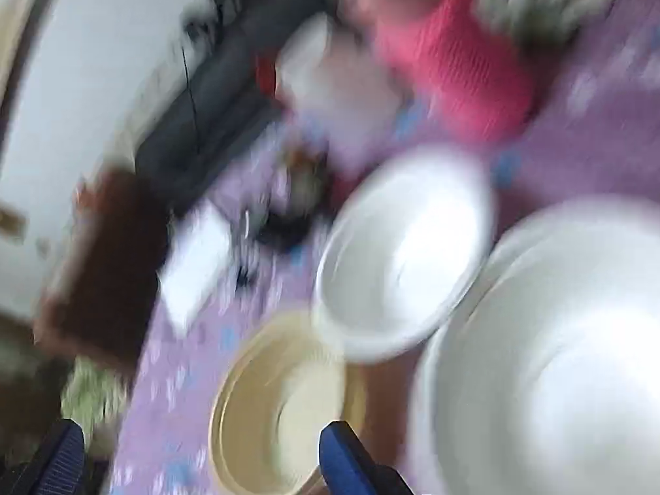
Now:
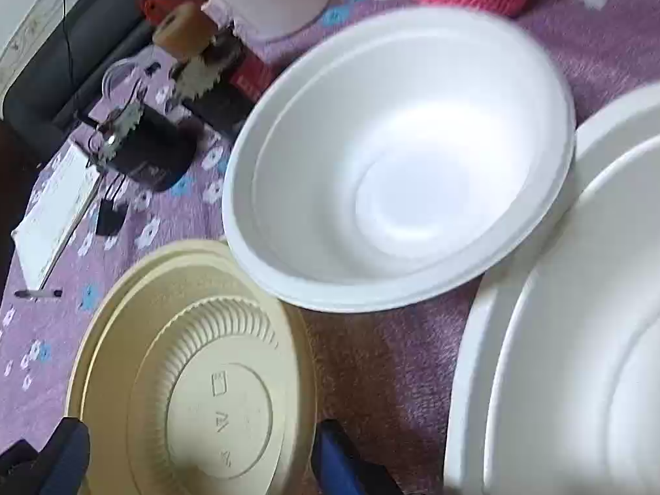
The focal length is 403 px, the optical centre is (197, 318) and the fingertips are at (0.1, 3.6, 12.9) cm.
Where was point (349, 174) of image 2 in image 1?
[393, 270]
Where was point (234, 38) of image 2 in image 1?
[329, 157]
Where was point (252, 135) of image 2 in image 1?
[335, 243]
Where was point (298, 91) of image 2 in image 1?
[362, 215]
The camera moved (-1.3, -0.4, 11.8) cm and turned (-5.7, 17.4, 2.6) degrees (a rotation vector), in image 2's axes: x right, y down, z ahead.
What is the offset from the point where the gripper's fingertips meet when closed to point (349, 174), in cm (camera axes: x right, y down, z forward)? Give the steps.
Same point in image 1: (393, 270)
Lens distortion: too large to triangulate
Depth ≈ 15.8 cm
Right of the camera ≈ 6.6 cm
Down from the camera ≈ -6.2 cm
From the fingertips = (right, down, depth) − fingertips = (6.6, -6.2, 15.8) − (0.1, 3.6, 12.9) = (6.5, -9.8, 2.9) cm
Is that point where the fingertips would close? no
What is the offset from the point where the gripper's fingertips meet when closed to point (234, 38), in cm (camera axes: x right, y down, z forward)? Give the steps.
Same point in image 1: (329, 157)
Lens distortion: too large to triangulate
Depth ≈ 19.3 cm
Right of the camera ≈ 2.2 cm
Down from the camera ≈ -16.3 cm
From the fingertips = (right, down, depth) − fingertips = (2.2, -16.3, 19.3) − (0.1, 3.6, 12.9) = (2.1, -19.9, 6.4) cm
Is that point where the fingertips would close? no
